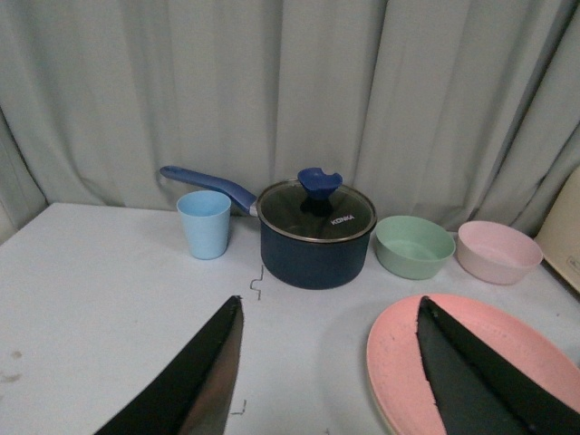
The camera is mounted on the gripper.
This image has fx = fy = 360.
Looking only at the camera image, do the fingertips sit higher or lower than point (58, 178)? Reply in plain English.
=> The fingertips are lower in the camera image.
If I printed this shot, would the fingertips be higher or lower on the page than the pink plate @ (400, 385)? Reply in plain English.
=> The fingertips are higher in the shot.
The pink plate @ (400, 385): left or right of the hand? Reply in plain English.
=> To bring the tool in line with the pink plate @ (400, 385), nudge it right.
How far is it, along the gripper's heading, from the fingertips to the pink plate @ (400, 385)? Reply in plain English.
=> Looking down the gripper's axis, the fingertips are behind the pink plate @ (400, 385) by 6.3 in.
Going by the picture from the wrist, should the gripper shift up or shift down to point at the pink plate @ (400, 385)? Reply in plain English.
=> To aim directly at the pink plate @ (400, 385), the end effector must shift, in its own camera frame, down.
